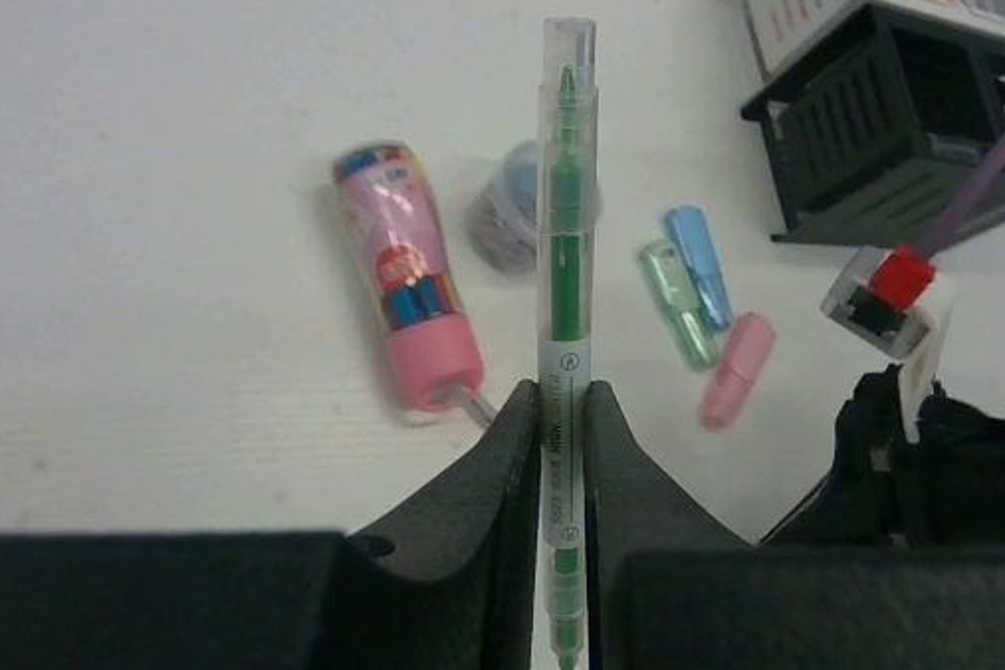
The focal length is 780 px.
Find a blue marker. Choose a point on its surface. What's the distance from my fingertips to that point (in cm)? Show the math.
Where the fingertips would meet: pixel (557, 441), depth ~ 14.8 cm
Blue marker: pixel (698, 264), depth ~ 49.1 cm
Forward = object depth - fingertip depth = 49.1 - 14.8 = 34.3 cm
Right of the fingertips ~ 7.0 cm
Down from the fingertips ~ -5.5 cm
Straight-line distance = sqrt(forward**2 + right**2 + down**2) = sqrt(34.3**2 + 7.0**2 + (-5.5)**2) = 35.4 cm
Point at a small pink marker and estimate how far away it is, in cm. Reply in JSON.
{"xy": [736, 367], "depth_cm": 47.9}
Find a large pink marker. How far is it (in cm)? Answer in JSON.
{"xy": [409, 304], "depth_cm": 36.7}
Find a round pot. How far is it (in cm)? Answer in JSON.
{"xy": [512, 209], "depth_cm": 39.7}
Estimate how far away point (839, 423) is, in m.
0.34
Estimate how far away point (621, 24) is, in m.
0.55
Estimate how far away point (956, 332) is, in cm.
61.7
